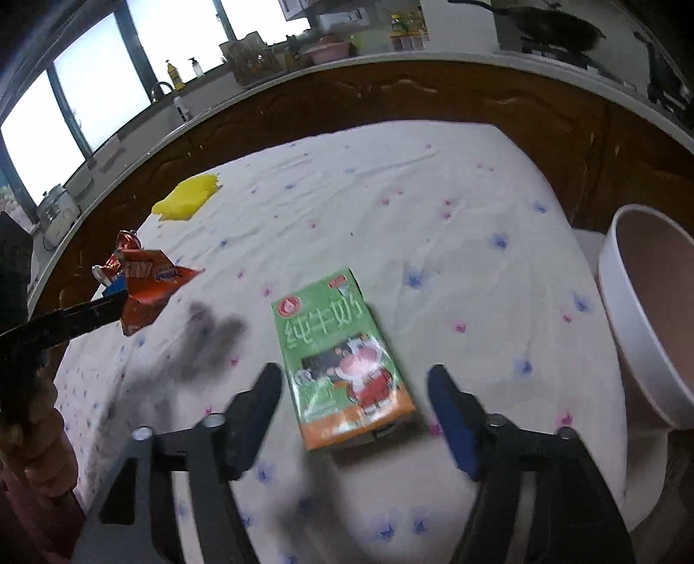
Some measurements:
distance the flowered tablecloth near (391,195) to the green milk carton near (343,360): 170 mm
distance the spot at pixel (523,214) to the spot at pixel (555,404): 148 mm
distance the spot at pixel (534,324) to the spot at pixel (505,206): 110 mm
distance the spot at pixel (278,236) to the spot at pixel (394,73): 871 mm
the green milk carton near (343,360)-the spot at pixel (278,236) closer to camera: the green milk carton near (343,360)
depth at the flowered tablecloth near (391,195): 229 mm
